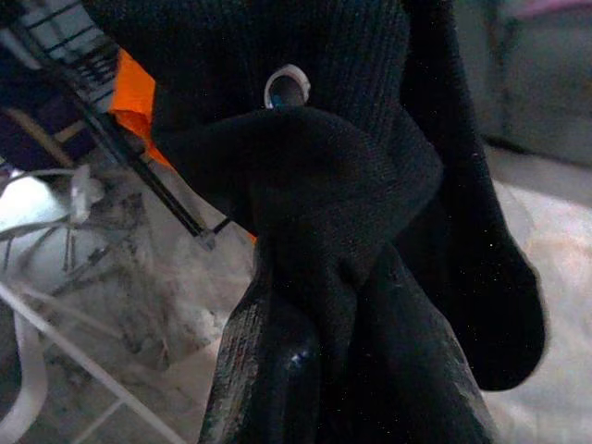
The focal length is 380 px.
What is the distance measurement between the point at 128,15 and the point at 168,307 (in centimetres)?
108.1

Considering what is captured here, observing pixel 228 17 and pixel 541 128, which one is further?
pixel 541 128

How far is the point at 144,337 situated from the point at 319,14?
109.4 centimetres

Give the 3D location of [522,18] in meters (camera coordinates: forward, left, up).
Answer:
(0.813, -0.491, 0.445)

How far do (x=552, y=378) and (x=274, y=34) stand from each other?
0.890m

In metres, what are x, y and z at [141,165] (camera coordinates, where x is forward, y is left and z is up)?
(1.020, 0.433, 0.154)

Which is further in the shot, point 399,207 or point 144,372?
point 144,372

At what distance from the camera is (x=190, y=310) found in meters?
1.027

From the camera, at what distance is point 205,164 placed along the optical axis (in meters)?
0.092

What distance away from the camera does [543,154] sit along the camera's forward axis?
96.5cm

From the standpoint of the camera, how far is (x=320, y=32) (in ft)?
0.211

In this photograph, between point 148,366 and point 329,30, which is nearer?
point 329,30

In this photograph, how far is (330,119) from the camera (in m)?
0.061

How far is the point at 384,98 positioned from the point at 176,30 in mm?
40

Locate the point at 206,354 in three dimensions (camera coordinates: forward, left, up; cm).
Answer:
(92.7, 23.0, -33.3)

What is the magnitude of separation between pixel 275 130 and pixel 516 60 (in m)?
0.984

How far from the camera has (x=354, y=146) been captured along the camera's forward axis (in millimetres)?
61

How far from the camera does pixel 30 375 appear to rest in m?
0.597

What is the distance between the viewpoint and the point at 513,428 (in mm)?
689

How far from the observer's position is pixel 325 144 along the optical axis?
0.062 meters

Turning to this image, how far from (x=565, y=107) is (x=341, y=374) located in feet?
3.315
